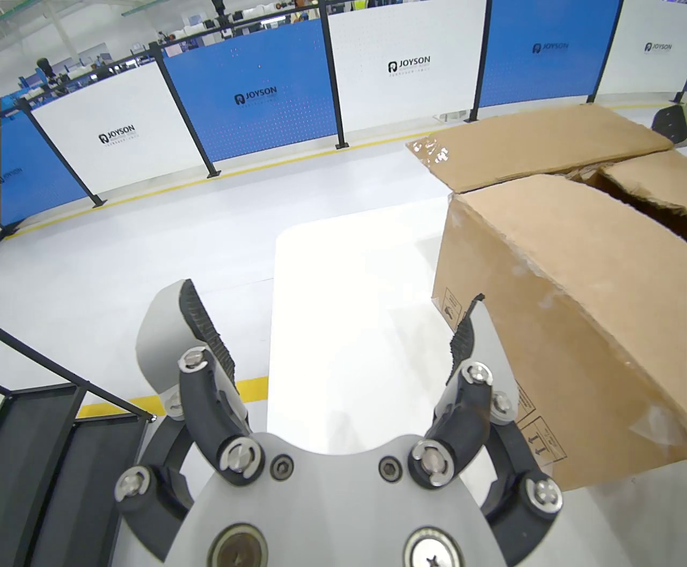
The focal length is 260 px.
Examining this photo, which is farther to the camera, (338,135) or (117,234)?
(338,135)

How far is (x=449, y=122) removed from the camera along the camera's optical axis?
2.692 meters

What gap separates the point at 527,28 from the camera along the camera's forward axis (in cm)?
210.1

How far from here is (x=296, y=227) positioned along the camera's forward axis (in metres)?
0.526

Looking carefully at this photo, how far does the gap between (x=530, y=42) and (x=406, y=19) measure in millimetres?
1267

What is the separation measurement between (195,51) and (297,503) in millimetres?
3030

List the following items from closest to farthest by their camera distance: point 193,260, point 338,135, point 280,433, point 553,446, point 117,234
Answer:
point 553,446
point 280,433
point 193,260
point 117,234
point 338,135

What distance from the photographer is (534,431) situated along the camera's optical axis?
0.215m

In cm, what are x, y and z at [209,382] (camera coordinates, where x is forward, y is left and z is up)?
(7.2, 3.5, -2.6)

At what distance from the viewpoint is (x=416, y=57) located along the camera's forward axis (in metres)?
2.249

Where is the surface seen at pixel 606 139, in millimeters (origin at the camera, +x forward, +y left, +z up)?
(270, -322, 177)

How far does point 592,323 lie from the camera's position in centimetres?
13.9

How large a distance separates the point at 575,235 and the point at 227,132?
9.831ft

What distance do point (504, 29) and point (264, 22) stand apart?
7.066ft

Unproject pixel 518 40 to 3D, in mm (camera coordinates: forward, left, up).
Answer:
(2172, -1747, 2360)

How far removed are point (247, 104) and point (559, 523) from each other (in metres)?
3.043

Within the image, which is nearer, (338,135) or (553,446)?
(553,446)

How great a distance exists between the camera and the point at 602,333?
13.5 centimetres

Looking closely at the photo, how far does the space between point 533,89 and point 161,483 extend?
3911 millimetres

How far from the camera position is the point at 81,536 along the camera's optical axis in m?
0.704

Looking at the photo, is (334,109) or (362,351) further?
(334,109)

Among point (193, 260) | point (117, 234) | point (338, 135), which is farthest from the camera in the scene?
point (338, 135)

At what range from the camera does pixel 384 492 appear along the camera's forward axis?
5.1cm
